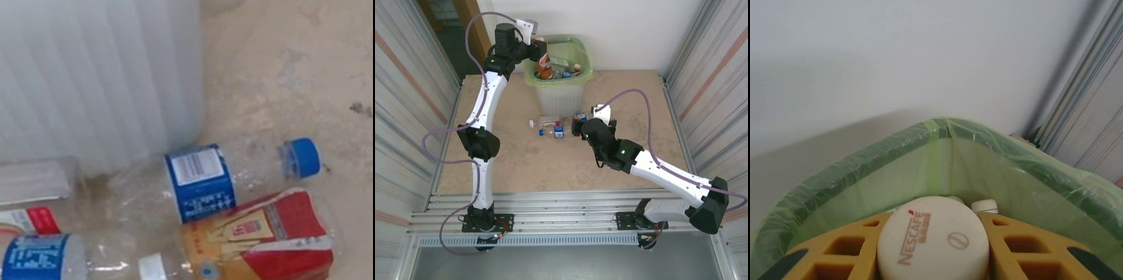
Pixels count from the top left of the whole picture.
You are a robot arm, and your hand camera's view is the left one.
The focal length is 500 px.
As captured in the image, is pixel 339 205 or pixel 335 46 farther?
pixel 335 46

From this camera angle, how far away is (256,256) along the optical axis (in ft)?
1.057

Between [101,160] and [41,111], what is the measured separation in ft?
0.238

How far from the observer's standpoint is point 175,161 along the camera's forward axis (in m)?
0.370

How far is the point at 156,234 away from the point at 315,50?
25.7 cm

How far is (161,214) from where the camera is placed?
1.180 feet

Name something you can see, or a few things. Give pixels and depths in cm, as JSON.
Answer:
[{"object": "bin", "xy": [73, 31], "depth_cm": 28.0}]

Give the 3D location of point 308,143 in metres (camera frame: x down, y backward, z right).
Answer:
(0.002, -0.387, 0.092)

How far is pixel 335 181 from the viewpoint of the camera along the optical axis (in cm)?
41.4

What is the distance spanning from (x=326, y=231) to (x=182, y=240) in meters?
0.093

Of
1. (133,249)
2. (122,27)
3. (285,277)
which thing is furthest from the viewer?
(133,249)

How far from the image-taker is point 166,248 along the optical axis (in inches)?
13.88

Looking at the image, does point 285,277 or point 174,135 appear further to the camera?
point 174,135

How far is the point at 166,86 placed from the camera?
1.113ft

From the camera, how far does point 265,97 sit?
472mm

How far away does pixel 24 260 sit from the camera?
33.3cm

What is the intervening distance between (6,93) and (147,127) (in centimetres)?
10.3

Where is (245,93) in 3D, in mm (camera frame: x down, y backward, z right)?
(-45, -478, 56)
